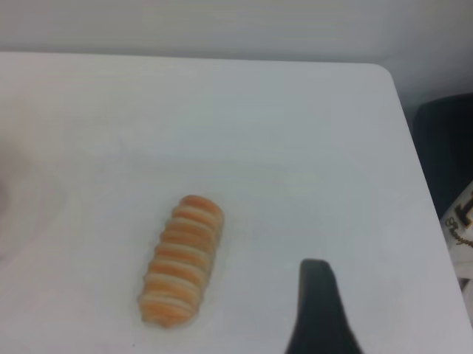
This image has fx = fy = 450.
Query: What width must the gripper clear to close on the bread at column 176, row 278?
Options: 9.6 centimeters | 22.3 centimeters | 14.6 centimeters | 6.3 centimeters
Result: 6.3 centimeters
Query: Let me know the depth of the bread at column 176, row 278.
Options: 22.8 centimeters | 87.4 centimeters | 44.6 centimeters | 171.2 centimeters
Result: 44.6 centimeters
